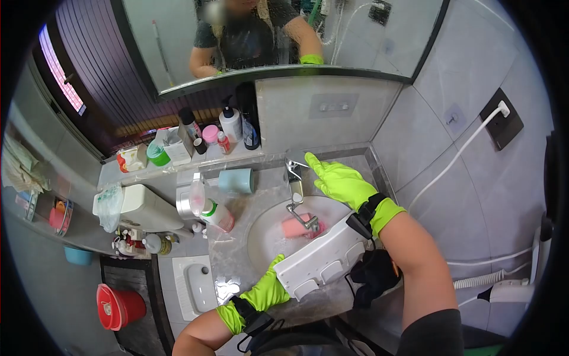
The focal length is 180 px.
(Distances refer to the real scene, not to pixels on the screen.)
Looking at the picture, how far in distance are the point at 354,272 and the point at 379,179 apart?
12.97 inches

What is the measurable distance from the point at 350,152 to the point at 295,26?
53.5 cm

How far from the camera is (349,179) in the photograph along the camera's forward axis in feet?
1.228

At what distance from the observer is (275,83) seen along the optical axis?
351 mm

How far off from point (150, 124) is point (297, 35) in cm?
62.9

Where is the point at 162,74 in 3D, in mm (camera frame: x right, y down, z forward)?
(-986, -854, 1109)

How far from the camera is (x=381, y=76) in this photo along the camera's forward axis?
1.077 ft

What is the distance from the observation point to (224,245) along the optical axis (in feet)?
1.665

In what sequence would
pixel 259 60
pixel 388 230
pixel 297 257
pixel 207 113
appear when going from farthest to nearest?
pixel 259 60, pixel 207 113, pixel 297 257, pixel 388 230

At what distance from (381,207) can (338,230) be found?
0.121 meters

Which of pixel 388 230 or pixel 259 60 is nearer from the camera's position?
pixel 388 230

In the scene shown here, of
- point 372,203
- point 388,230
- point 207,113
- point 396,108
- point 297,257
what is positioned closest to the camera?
point 388,230

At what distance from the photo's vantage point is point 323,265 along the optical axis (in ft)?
1.291

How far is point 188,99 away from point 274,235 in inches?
22.02

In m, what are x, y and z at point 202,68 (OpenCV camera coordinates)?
(-0.322, -0.444, 0.610)

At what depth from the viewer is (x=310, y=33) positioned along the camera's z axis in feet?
1.713

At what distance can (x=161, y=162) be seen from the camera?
1.752ft

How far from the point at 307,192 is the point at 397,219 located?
14.34 inches

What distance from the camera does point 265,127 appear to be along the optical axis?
1.557ft

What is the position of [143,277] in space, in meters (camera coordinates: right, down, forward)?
(-1.142, 0.837, 1.015)

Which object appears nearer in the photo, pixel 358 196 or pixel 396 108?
pixel 358 196

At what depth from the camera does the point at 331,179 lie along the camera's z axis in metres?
0.397
